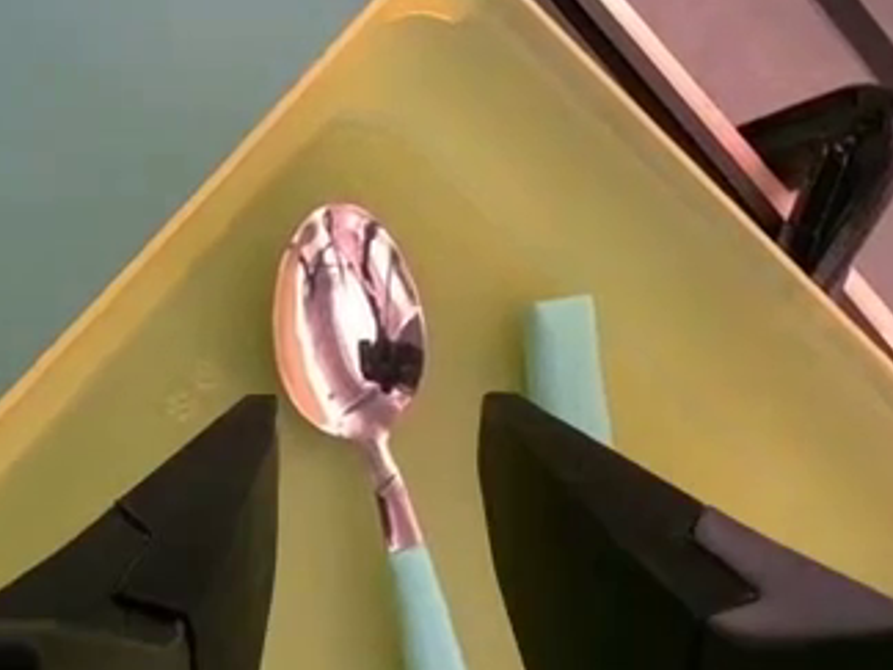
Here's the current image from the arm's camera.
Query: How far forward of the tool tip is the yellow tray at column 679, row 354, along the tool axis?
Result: ~12.4 centimetres
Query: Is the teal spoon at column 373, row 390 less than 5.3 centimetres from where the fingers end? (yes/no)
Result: no
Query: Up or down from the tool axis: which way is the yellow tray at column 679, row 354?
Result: down
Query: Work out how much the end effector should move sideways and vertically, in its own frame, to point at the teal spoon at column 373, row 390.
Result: 0.2 centimetres right / 3.1 centimetres down
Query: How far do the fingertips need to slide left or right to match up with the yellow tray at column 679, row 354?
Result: 8.7 centimetres right
